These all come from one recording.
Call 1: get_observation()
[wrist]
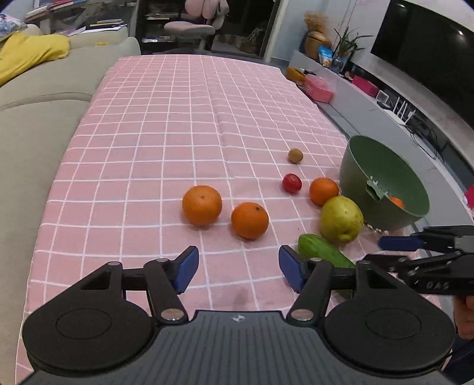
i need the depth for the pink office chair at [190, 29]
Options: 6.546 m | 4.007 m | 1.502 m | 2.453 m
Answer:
1.502 m
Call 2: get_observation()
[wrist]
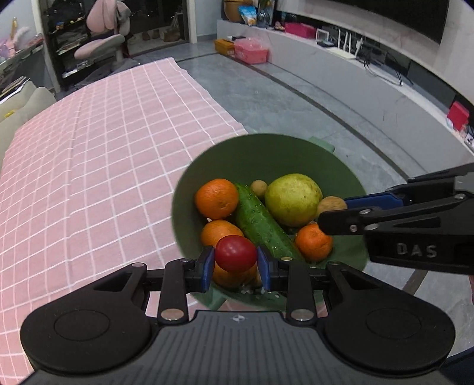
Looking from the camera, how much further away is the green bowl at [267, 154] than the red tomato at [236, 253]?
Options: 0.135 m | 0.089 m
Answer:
0.135 m
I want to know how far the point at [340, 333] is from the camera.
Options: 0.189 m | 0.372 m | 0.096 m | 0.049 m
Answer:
0.049 m
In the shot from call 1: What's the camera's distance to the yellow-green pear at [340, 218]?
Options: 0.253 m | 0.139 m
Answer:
0.253 m
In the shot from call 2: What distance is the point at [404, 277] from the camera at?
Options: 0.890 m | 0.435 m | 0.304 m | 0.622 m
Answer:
0.622 m
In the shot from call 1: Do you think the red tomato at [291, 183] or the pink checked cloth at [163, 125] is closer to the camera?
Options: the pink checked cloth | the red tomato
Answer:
the red tomato
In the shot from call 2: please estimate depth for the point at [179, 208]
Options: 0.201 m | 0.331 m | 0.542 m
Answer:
0.201 m
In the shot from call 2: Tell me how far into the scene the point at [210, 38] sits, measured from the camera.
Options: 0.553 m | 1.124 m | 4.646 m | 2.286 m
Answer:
2.286 m
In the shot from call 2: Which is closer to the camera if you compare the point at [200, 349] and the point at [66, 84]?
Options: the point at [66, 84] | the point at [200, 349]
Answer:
the point at [200, 349]
